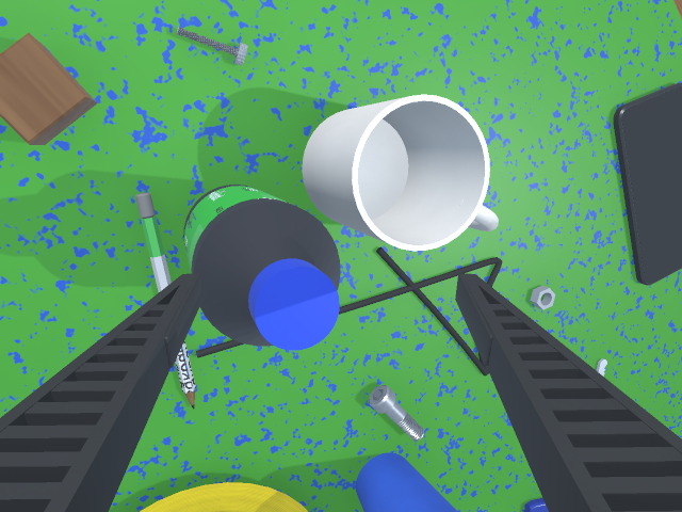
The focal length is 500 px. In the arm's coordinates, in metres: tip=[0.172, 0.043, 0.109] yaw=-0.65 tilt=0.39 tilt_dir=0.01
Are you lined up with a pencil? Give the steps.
Pencil: pixel (162, 282)
Spot straight below the gripper: (316, 275)
Gap right in the image ~ -0.052 m
Gap up in the image ~ -0.036 m
Image right, in the arm's axes = (cos(yaw), sin(yaw)) = (cos(-0.65), sin(-0.65)) = (0.796, -0.605)
Image up, in the arm's axes = (-sin(yaw), cos(yaw)) = (0.605, 0.796)
Move = gap right * image right + gap up * image up = -0.052 * (0.796, -0.605) + (-0.036) * (0.605, 0.796) = (-0.063, 0.003) m
New position = tip + move = (0.172, 0.043) + (-0.063, 0.003) = (0.109, 0.046) m
Length of the move = sqrt((-0.063)**2 + 0.003**2) = 0.063 m
Lined up (within 0.02 m)? 0.063 >= 0.02, so no
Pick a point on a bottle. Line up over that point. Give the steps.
Bottle: pixel (263, 266)
Spot straight below the gripper: (316, 275)
Gap right in the image ~ -0.014 m
Gap up in the image ~ 0.001 m
Image right, in the arm's axes = (cos(yaw), sin(yaw)) = (cos(-0.65), sin(-0.65)) = (0.796, -0.605)
Image up, in the arm's axes = (-sin(yaw), cos(yaw)) = (0.605, 0.796)
Move = gap right * image right + gap up * image up = -0.014 * (0.796, -0.605) + 0.001 * (0.605, 0.796) = (-0.011, 0.009) m
New position = tip + move = (0.172, 0.043) + (-0.011, 0.009) = (0.161, 0.052) m
Length of the move = sqrt((-0.011)**2 + 0.009**2) = 0.014 m
Lined up before moving (within 0.02 m)? 0.014 < 0.02, so yes
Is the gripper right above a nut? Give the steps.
Nut: pixel (546, 300)
Spot straight below the gripper: (316, 275)
Gap right in the image ~ 0.240 m
Gap up in the image ~ -0.076 m
Image right, in the arm's axes = (cos(yaw), sin(yaw)) = (cos(-0.65), sin(-0.65)) = (0.796, -0.605)
Image up, in the arm's axes = (-sin(yaw), cos(yaw)) = (0.605, 0.796)
Move = gap right * image right + gap up * image up = 0.240 * (0.796, -0.605) + (-0.076) * (0.605, 0.796) = (0.145, -0.206) m
New position = tip + move = (0.172, 0.043) + (0.145, -0.206) = (0.317, -0.163) m
Length of the move = sqrt(0.145**2 + (-0.206)**2) = 0.252 m
Lined up (within 0.02 m)? 0.252 >= 0.02, so no
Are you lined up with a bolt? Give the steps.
Bolt: pixel (220, 46)
Spot straight below the gripper: (316, 275)
Gap right in the image ~ -0.013 m
Gap up in the image ~ 0.100 m
Image right, in the arm's axes = (cos(yaw), sin(yaw)) = (cos(-0.65), sin(-0.65)) = (0.796, -0.605)
Image up, in the arm's axes = (-sin(yaw), cos(yaw)) = (0.605, 0.796)
Move = gap right * image right + gap up * image up = -0.013 * (0.796, -0.605) + 0.100 * (0.605, 0.796) = (0.050, 0.087) m
New position = tip + move = (0.172, 0.043) + (0.050, 0.087) = (0.222, 0.130) m
Length of the move = sqrt(0.050**2 + 0.087**2) = 0.100 m
Lined up (within 0.02 m)? 0.100 >= 0.02, so no
